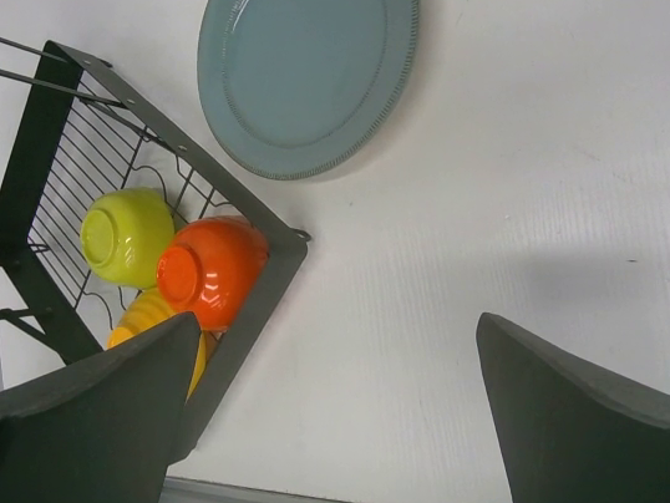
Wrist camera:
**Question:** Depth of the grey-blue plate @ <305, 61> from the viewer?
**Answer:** 16.1 inches

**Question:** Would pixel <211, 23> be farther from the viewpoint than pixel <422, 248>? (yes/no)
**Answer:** Yes

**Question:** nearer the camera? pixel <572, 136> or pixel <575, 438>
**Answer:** Pixel <575, 438>

